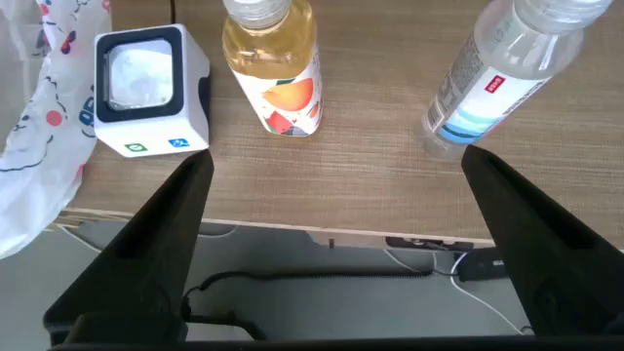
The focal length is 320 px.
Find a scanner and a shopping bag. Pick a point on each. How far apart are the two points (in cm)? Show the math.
Scanner: pixel (146, 88), depth ≈ 29.7 cm
Shopping bag: pixel (40, 146), depth ≈ 27.4 cm
Offset in the image plane ≈ 10.0 cm
Depth offset = 29.7 - 27.4 = 2.3 cm
Total distance = √(offset in the image plane² + depth offset²) = √(10.0² + 2.3²) = 10.3 cm
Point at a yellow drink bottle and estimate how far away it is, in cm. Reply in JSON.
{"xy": [278, 67], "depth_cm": 21.0}
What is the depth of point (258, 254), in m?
1.005
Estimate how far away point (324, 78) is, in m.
0.352
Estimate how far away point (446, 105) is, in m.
0.243
